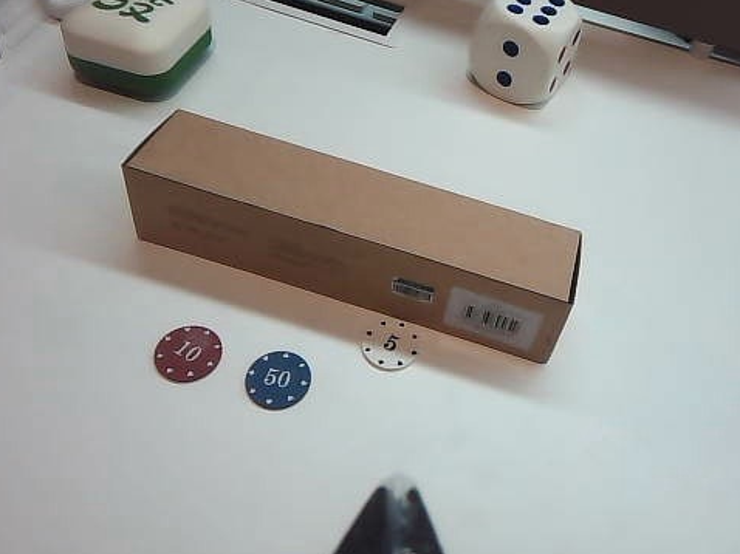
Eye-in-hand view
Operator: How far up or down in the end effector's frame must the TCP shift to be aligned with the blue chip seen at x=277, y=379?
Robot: 0.228 m down
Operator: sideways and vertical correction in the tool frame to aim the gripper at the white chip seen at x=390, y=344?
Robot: 0.044 m to the left, 0.231 m down
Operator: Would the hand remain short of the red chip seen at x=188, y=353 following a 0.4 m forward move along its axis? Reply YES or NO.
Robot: NO
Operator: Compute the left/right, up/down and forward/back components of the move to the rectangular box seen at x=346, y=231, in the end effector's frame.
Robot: 0.070 m to the left, 0.154 m down, 0.302 m forward
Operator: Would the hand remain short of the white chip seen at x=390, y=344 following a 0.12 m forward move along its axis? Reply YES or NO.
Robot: YES
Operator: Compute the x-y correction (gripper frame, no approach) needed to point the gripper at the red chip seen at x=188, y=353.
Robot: 0.164 m to the left, 0.216 m down
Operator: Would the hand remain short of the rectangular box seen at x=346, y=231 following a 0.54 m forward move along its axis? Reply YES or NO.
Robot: NO
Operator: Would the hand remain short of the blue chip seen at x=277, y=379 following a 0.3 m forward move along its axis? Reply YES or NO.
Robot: NO
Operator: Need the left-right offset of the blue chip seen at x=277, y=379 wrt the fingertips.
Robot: 0.109 m to the left
